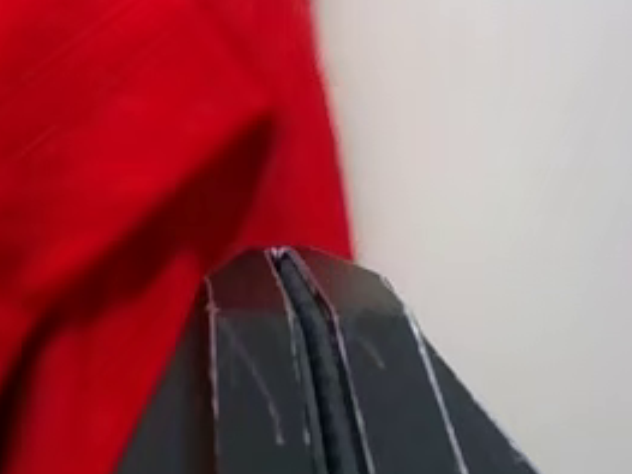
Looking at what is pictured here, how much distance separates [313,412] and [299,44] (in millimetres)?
63

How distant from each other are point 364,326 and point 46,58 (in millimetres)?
51

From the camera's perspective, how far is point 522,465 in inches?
2.64

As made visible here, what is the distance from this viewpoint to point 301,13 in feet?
0.41

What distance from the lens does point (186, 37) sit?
0.11 meters

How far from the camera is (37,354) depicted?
9.2cm

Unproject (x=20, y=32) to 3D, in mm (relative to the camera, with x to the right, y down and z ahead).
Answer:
(-34, -23, 104)

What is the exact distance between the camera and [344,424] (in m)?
0.07

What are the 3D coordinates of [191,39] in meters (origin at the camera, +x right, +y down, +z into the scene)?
(-0.014, -0.023, 0.107)

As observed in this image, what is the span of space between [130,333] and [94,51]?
3.3 centimetres

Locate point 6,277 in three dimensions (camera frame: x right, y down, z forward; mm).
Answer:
(-31, 4, 92)

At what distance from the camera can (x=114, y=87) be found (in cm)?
10.2

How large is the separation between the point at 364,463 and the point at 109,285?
0.04 meters

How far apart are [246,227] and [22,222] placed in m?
0.02

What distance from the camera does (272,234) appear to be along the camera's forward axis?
0.10 m

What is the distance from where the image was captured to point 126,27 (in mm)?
107

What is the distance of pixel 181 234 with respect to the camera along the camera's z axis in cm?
10.1
